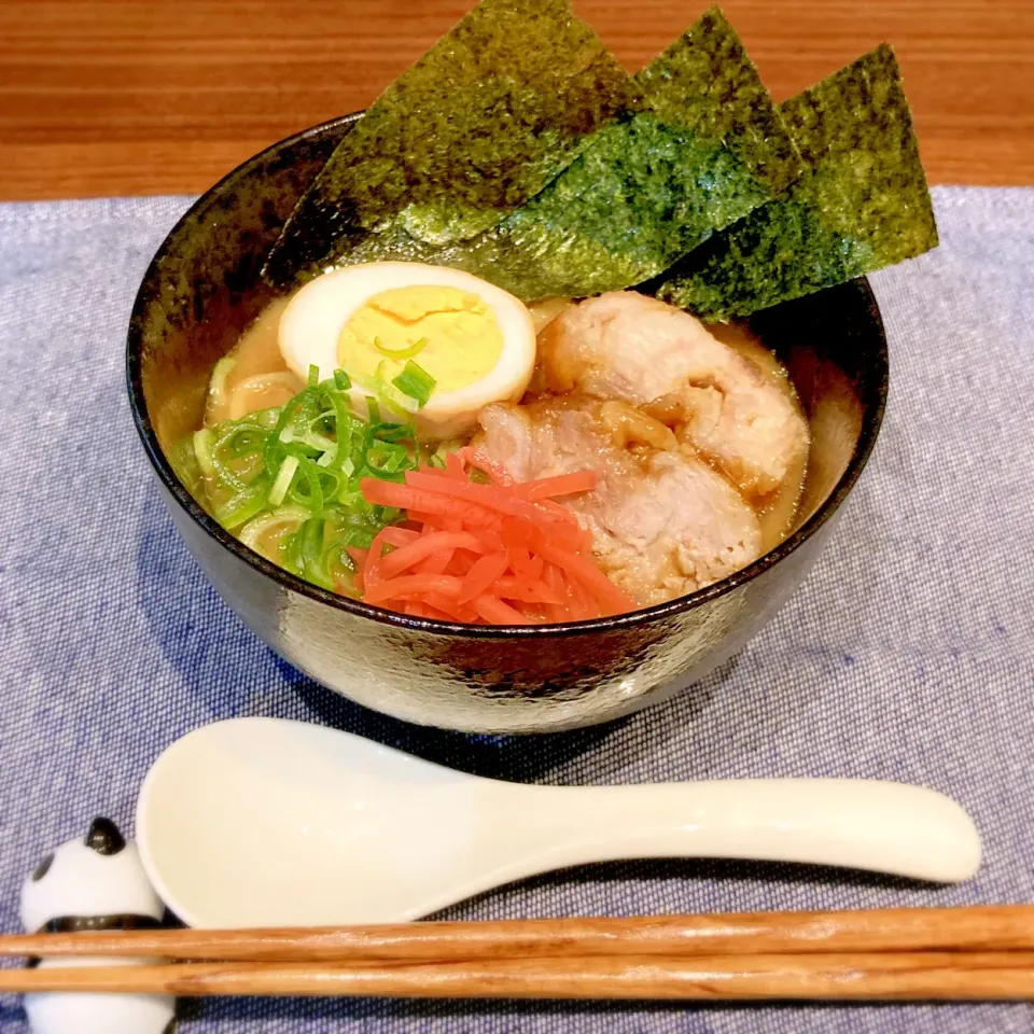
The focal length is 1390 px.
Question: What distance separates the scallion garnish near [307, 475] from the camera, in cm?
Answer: Around 29.1 cm

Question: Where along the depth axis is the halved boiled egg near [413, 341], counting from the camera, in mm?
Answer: Around 325 mm

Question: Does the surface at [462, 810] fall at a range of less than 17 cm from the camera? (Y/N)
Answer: N

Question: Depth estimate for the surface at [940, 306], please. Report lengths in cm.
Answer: Around 37.6 cm

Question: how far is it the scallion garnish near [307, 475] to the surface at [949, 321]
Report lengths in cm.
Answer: Around 18.5 cm

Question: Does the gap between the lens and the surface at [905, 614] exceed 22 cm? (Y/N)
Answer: Y

